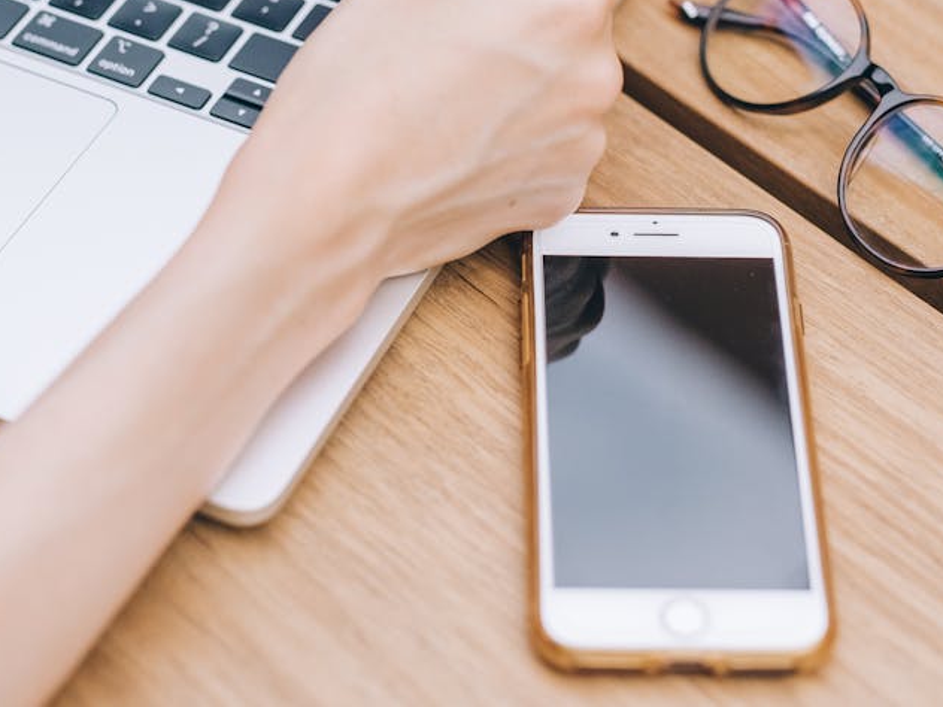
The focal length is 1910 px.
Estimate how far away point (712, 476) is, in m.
0.49
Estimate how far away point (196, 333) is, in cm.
47.3
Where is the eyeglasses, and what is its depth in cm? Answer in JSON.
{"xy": [903, 142], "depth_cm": 57.6}
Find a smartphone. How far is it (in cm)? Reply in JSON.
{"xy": [672, 448], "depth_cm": 49.8}
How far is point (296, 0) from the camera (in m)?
0.57
